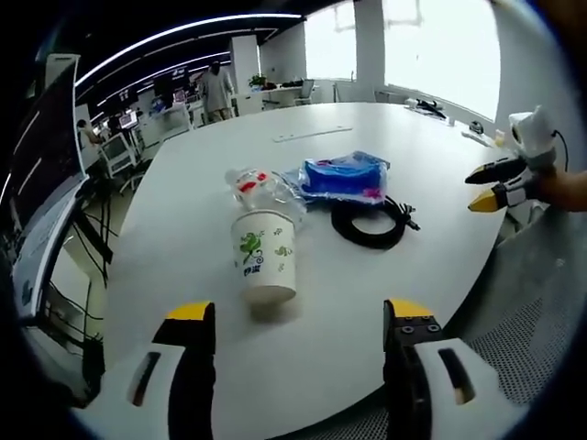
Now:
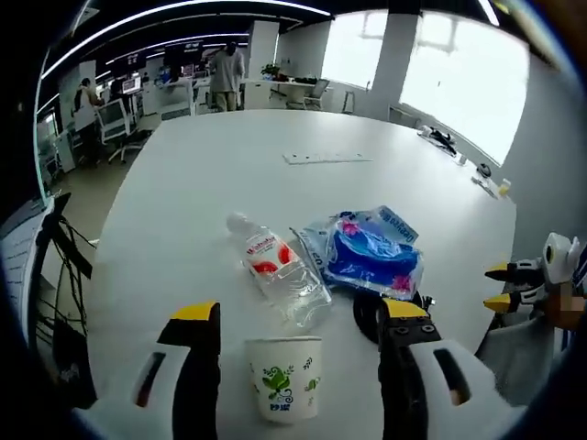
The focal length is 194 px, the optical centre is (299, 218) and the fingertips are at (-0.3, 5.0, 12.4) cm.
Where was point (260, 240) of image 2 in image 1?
[244, 173]
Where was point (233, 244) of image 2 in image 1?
[231, 193]
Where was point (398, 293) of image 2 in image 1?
[370, 199]
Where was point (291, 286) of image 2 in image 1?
[268, 194]
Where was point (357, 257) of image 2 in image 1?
[327, 177]
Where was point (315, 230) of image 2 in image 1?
[294, 173]
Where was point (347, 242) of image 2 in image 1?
[316, 168]
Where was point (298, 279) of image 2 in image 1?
[272, 187]
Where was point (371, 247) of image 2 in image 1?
[340, 171]
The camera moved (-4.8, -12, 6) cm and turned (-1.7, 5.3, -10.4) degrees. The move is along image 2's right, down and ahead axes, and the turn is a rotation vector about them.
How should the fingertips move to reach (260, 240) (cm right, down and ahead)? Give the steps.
Match in image 1: (244, 173)
Lens distortion: small
With the camera's turn undone = (244, 173) rotated by (1.7, -5.3, 10.4) degrees = (234, 154)
Parallax in y = 154 - 240 = -86 px
Pixels from centre = 154 - 218 = -64 px
Depth = (focal length · move down - pixels from centre · move ahead) / parallax = (194 · (-12) - (-64) · 6) / (-86) = (-2328 - (-384)) / (-86) = -1944 / (-86) = 22.6 cm
Right of the camera = (x - centre x) · depth / focal length = (260 - 299) · 22.6 / 194 = -4.5 cm
Down from the camera = (y - centre y) · depth / focal length = (240 - 218) · 22.6 / 194 = 2.6 cm
Offset = (right, down, depth) - fingertips = (-4.5, 2.6, 22.6) - (-0.3, 5.0, 12.4) = (-4.2, -2.4, 10.2) cm
Is that point where the fingertips would close? no
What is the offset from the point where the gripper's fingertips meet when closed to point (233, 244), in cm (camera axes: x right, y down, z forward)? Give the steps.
Match in image 1: (231, 193)
Lens distortion: small
With the camera's turn undone = (231, 193) rotated by (1.7, -5.3, 10.4) degrees = (216, 172)
Parallax in y = 172 - 244 = -72 px
Pixels from centre = 172 - 218 = -46 px
Depth = (focal length · move down - pixels from centre · move ahead) / parallax = (194 · (-12) - (-46) · 6) / (-72) = (-2328 - (-276)) / (-72) = -2052 / (-72) = 28.5 cm
Right of the camera ≈ -10.2 cm
Down from the camera ≈ 4.0 cm
Offset = (right, down, depth) - fingertips = (-10.2, 4.0, 28.5) - (-0.3, 5.0, 12.4) = (-9.9, -1.0, 16.1) cm
Is that point where the fingertips would close? no
